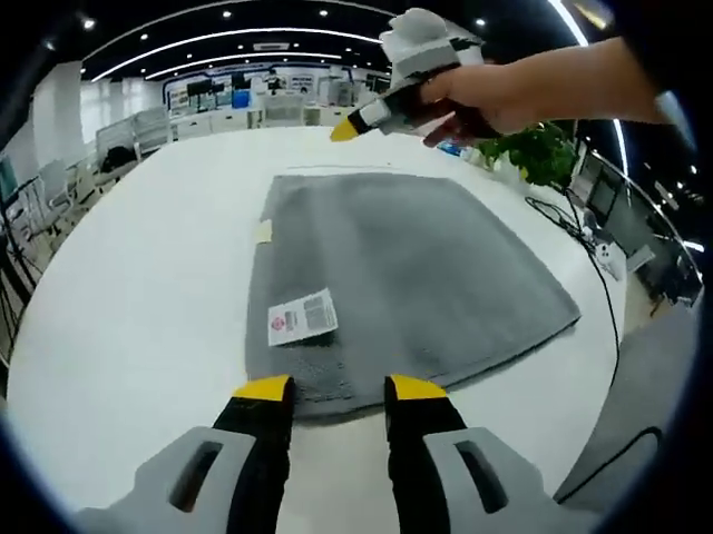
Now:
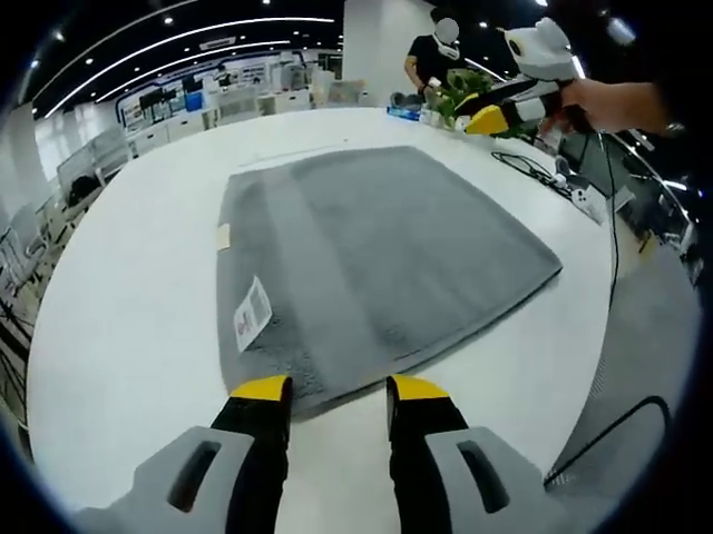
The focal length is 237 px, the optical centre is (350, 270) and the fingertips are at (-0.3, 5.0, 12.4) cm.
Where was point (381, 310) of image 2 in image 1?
[414, 331]
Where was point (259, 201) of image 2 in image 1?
[303, 206]
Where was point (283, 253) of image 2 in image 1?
[326, 260]
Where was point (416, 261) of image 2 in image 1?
[449, 291]
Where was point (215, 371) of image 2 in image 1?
[238, 364]
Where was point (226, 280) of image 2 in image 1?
[262, 275]
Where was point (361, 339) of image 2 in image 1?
[395, 355]
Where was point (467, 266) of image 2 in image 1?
[495, 302]
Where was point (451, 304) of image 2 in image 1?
[479, 335]
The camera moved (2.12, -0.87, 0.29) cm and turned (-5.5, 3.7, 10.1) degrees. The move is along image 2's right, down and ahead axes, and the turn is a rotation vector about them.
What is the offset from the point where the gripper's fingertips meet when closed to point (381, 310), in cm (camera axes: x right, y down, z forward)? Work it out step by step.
Same point in image 1: (414, 331)
Lens distortion: too large to triangulate
Depth by eye ≈ 17.5 cm
Right of the camera = (x - centre x) × depth / focal length = (381 - 350) × 17.5 / 237 = 2.3 cm
Down from the camera = (y - centre y) × depth / focal length = (310 - 270) × 17.5 / 237 = 3.0 cm
From the fingertips = (right, down, depth) - fingertips = (2.3, 3.0, 17.5) - (-0.3, 5.0, 12.4) = (2.6, -2.0, 5.1) cm
Would closing now pinch that exact spot? no
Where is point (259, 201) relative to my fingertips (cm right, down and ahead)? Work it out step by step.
Same point in image 1: (303, 206)
Lens distortion: too large to triangulate
Depth by eye ≈ 27.6 cm
Right of the camera ≈ -11.7 cm
Down from the camera ≈ -8.8 cm
From the fingertips = (right, down, depth) - fingertips = (-11.7, -8.8, 27.6) - (-0.3, 5.0, 12.4) = (-11.4, -13.8, 15.2) cm
Would closing now pinch that exact spot? no
